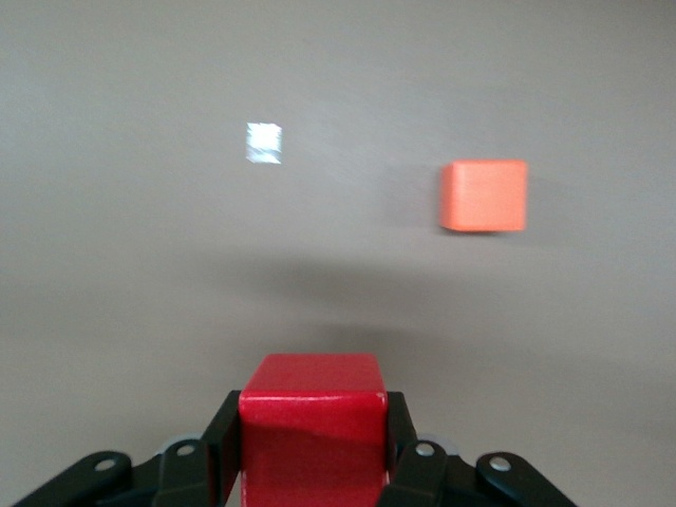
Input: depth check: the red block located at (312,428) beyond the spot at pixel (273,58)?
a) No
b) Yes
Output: a
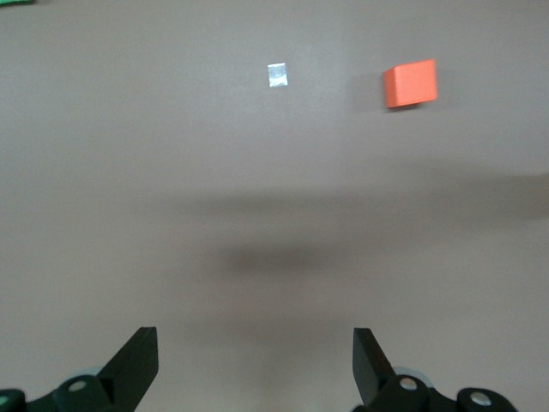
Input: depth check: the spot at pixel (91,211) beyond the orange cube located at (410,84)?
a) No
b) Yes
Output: b
